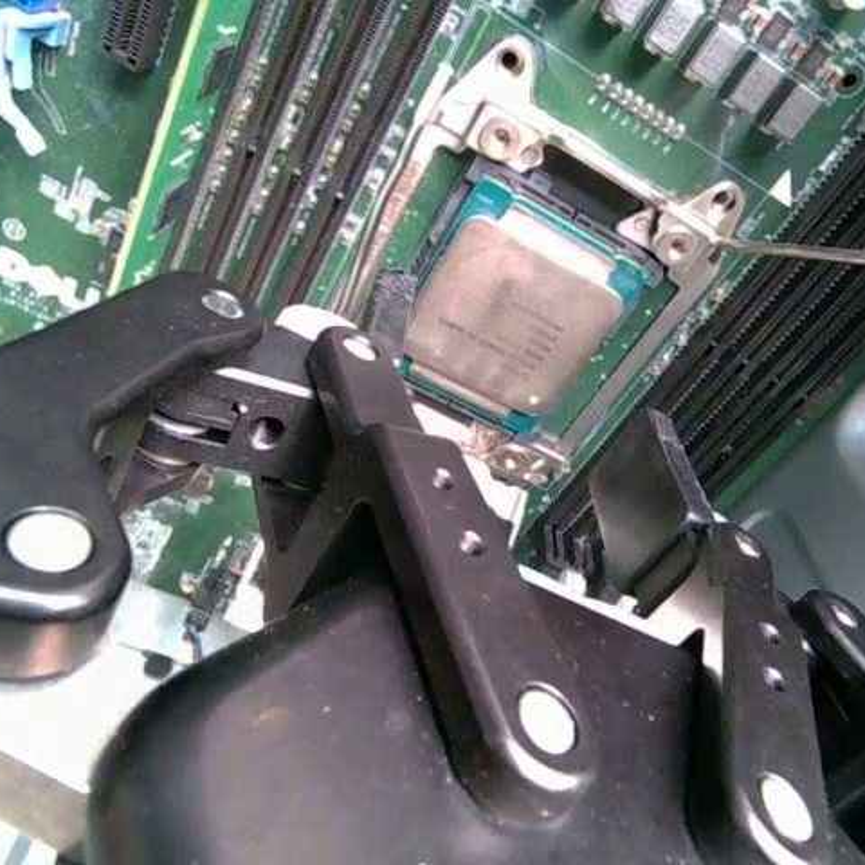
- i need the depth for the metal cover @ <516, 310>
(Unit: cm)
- 16.4cm.
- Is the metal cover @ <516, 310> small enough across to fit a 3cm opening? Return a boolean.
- False
